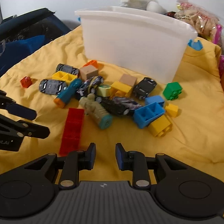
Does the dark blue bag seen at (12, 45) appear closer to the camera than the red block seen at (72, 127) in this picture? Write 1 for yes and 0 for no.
0
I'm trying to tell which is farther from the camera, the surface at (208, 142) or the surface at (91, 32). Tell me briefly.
The surface at (91, 32), I'd say.
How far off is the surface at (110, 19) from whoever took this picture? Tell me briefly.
That's 21.5 centimeters.
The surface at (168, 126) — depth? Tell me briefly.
I'd estimate 19.1 centimeters.
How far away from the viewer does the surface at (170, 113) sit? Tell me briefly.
The surface at (170, 113) sits about 21.4 centimeters away.
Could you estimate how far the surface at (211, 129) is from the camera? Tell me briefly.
It's roughly 19.6 centimeters from the lens.
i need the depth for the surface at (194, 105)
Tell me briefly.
I'd estimate 23.6 centimeters.
